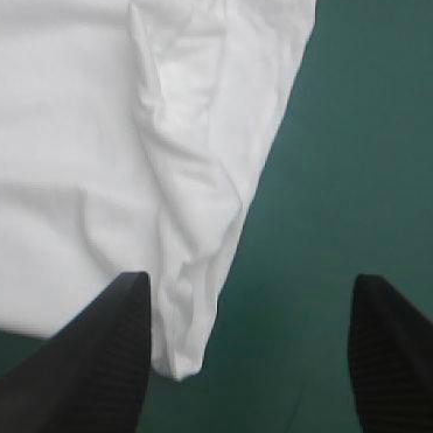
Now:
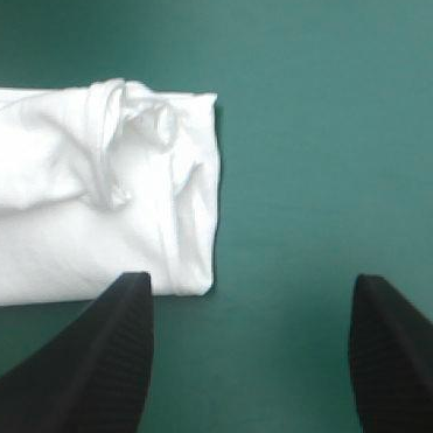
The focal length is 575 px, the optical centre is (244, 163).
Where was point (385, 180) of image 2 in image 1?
[419, 98]
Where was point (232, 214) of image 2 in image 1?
[294, 93]
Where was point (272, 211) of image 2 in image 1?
[326, 99]
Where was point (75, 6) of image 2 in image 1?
out of view
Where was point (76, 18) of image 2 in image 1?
out of view
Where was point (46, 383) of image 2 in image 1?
on the gripper
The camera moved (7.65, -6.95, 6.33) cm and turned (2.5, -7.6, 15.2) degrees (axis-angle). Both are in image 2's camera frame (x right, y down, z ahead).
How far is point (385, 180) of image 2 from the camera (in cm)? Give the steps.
Match in image 1: (419, 98)
Lens distortion: small
Without the rotation = (419, 98) rotated by (-2.5, 7.6, -15.2) degrees = (483, 65)
Disparity in y = 65 - 180 = -115 px
Pixels from centre = 65 - 163 = -98 px
Depth = (focal length · move down - pixels from centre · move ahead) / disparity = (575 · (-6.95) - (-98) · 6.33) / (-115) = (-3996.25 - (-620.34)) / (-115) = -3375.91 / (-115) = 29.4 cm
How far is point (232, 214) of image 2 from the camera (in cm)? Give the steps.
Match in image 1: (294, 93)
Lens distortion: small
Without the rotation = (294, 93) rotated by (-2.5, 7.6, -15.2) degrees = (354, 96)
Disparity in x = 354 - 232 = 122 px
Pixels from centre = 354 - 244 = 110 px
Depth = (focal length · move right - pixels from centre · move ahead) / disparity = (575 · 7.65 - 110 · 6.33) / 122 = (4398.75 - 696.3) / 122 = 3702.45 / 122 = 30.3 cm
